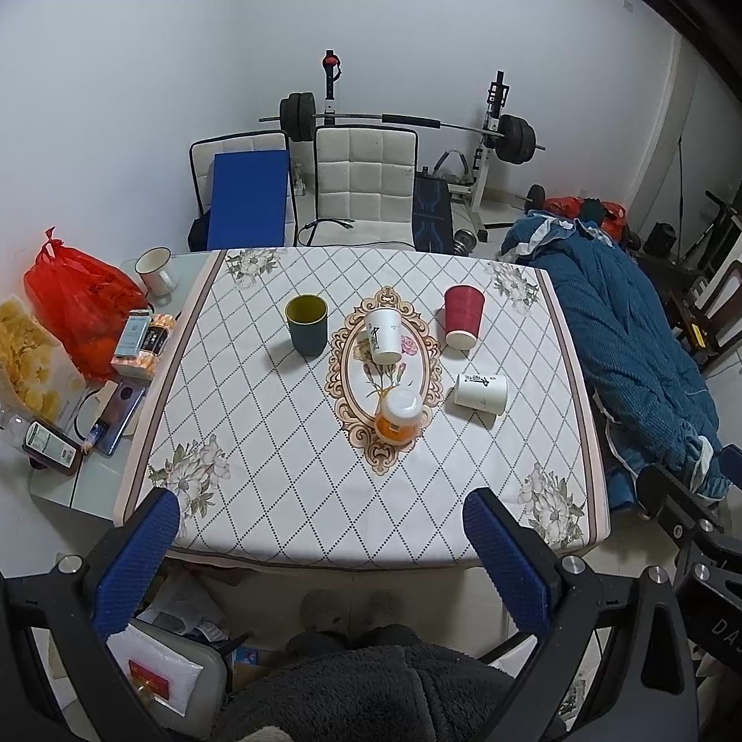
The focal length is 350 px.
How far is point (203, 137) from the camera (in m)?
1.182
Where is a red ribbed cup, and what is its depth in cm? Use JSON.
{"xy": [464, 302], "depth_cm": 63.3}
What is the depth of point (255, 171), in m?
1.135
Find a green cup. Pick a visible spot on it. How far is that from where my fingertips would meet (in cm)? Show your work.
Where the fingertips would meet: at (318, 480), depth ≈ 13.1 cm
Green cup: at (305, 313), depth ≈ 62.6 cm
Forward = object depth − fingertip depth = 62.6 − 13.1 = 49.5 cm
Right of the fingertips ≈ -2.4 cm
Down from the fingertips ≈ -17.1 cm
Straight-line distance = √(forward² + right² + down²) = √(49.5² + (-2.4)² + (-17.1)²) = 52.4 cm
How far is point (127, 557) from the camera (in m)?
0.075
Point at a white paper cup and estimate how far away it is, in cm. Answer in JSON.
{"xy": [480, 392], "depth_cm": 55.4}
